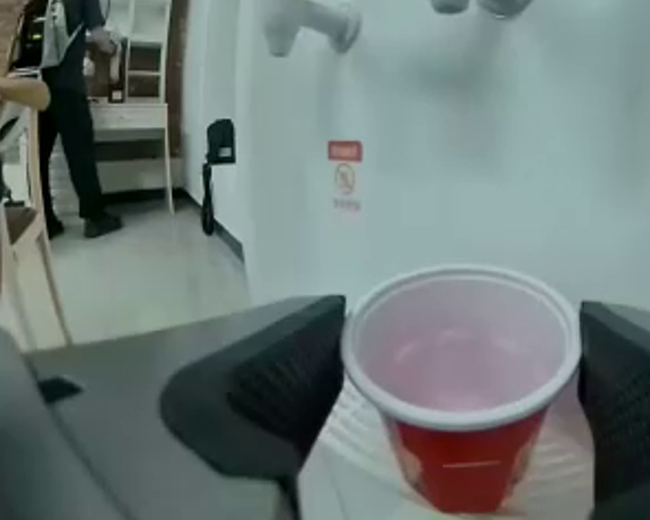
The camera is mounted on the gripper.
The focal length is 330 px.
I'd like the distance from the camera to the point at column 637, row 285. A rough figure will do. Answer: I'd estimate 0.08 m.
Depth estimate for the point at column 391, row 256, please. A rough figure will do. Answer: Maybe 0.19 m.
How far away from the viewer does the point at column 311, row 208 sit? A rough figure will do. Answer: Its depth is about 0.24 m.
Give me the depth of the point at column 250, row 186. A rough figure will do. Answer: I'd estimate 0.25 m.
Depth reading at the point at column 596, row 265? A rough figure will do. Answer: 0.10 m from the camera.
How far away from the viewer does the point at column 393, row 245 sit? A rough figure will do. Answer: Approximately 0.18 m.
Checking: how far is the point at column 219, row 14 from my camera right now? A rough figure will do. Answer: Depth: 1.80 m.
